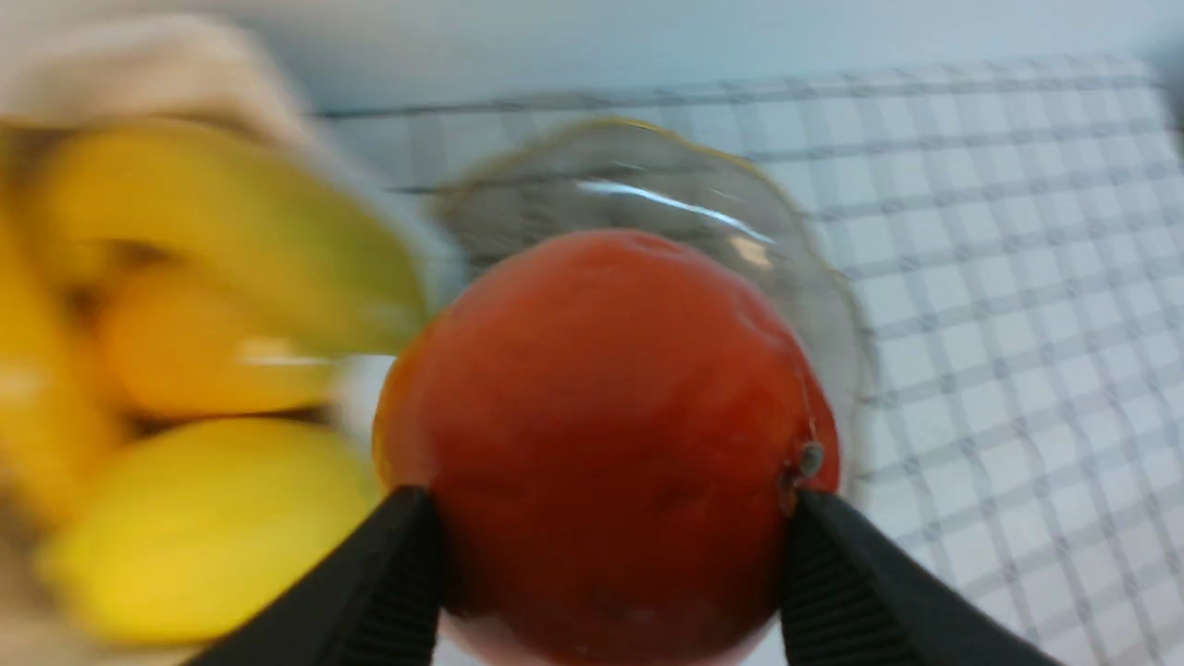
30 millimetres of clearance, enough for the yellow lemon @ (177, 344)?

nope

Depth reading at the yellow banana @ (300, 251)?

approx. 246 millimetres

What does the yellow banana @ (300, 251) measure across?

approx. 43 millimetres

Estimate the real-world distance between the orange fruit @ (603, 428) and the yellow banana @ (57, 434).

approx. 226 millimetres

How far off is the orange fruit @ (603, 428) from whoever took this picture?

approx. 105 millimetres

